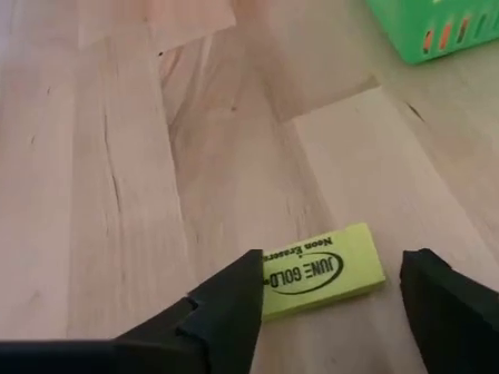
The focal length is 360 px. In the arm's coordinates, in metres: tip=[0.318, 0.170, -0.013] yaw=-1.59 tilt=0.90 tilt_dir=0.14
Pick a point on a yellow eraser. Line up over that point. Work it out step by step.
Yellow eraser: at (322, 273)
Spot straight below the gripper: (341, 266)
Error right in the picture ≈ -0.006 m
Error up in the picture ≈ -0.002 m
Picture right, in the arm's axes = (cos(yaw), sin(yaw)) = (cos(-1.59), sin(-1.59)) = (-0.019, -1.000)
Picture up, in the arm's axes = (-sin(yaw), cos(yaw)) = (1.000, -0.019)
Move = error right × picture right + error up × picture up = -0.006 × (-0.019, -1.000) + (-0.002) × (1.000, -0.019) = (-0.002, 0.006) m
Target = tip + move = (0.318, 0.170) + (-0.002, 0.006) = (0.316, 0.176) m
Distance to move = √((-0.002)² + 0.006²) = 0.006 m
Lined up to begin with (within 0.02 m)? 0.006 < 0.02, so yes
